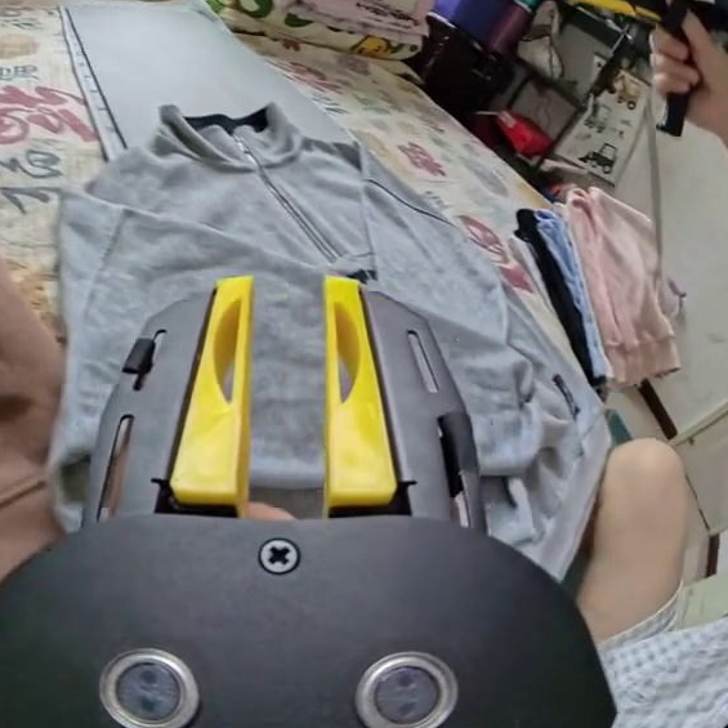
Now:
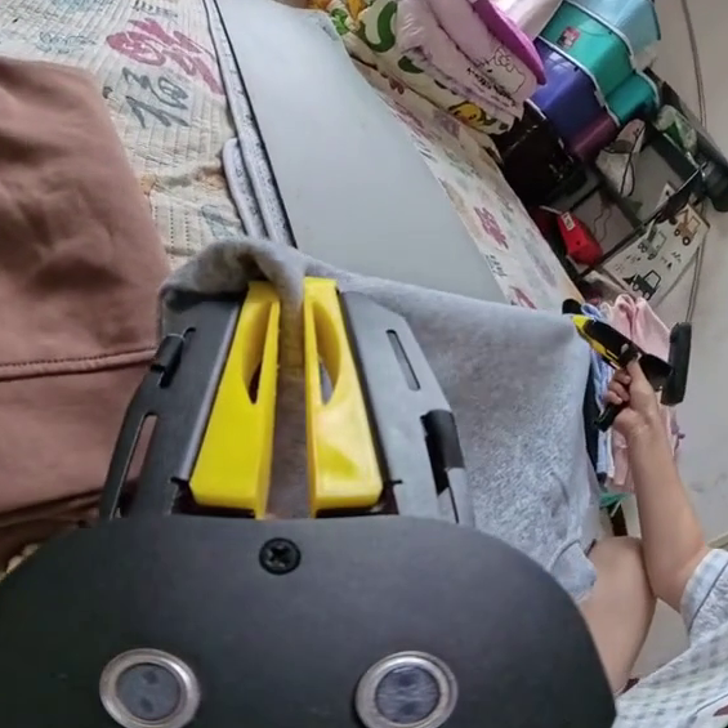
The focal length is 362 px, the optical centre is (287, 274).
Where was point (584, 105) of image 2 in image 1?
[489, 1]
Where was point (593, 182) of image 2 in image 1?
[521, 74]
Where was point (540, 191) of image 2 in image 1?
[471, 98]
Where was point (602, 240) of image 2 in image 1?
[547, 127]
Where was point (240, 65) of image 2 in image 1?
[107, 98]
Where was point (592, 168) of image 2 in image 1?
[516, 60]
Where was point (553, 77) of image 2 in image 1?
out of view
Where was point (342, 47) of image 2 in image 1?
[222, 26]
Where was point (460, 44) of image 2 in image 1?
out of view
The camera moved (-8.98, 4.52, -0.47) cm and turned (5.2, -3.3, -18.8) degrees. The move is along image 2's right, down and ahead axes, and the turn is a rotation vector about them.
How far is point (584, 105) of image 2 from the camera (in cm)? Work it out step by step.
In image 1: (489, 1)
Lens distortion: too large to triangulate
Depth by eye ≈ 160.7 cm
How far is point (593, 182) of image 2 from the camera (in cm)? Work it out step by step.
In image 1: (521, 74)
Lens distortion: too large to triangulate
Depth by eye ≈ 207.0 cm
